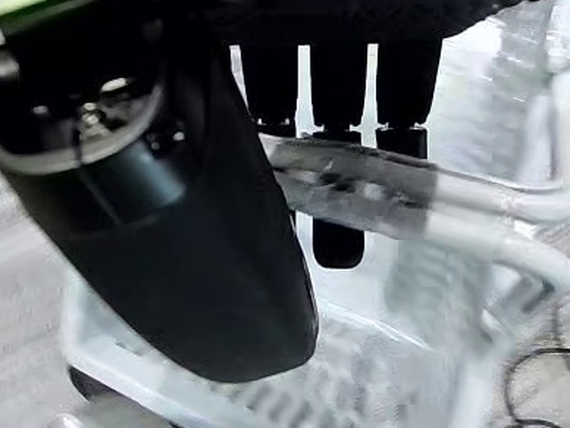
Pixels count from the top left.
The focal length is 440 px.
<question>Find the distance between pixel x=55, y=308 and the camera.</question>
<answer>61.3 centimeters, roughly.</answer>
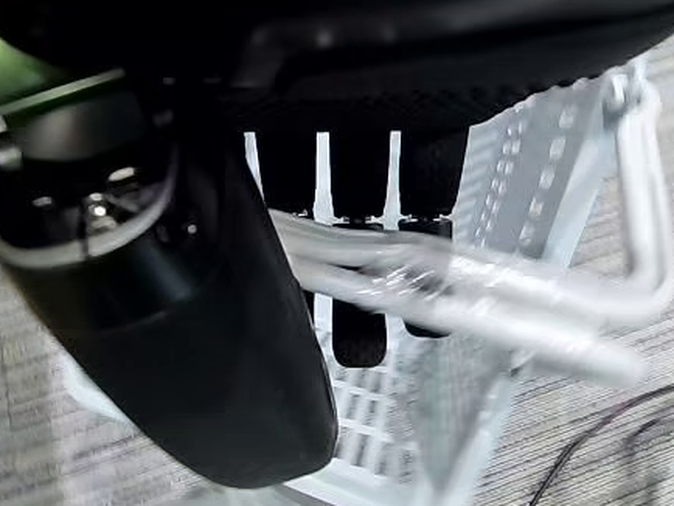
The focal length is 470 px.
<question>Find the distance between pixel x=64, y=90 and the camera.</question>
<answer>5.1 centimeters, roughly.</answer>
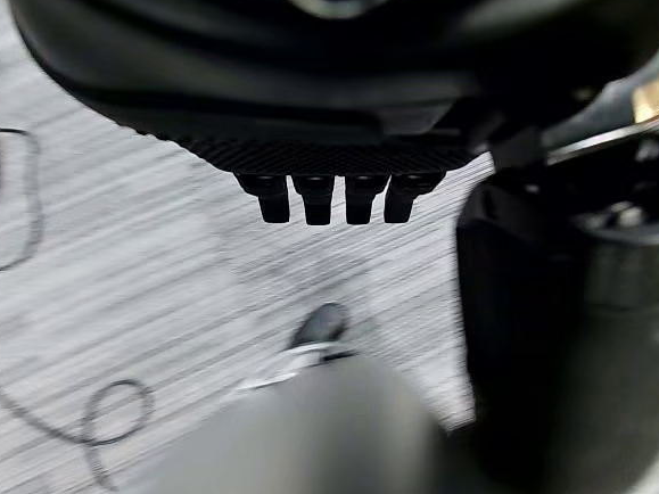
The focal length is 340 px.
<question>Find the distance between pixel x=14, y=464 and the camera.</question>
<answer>57.2 centimeters, roughly.</answer>
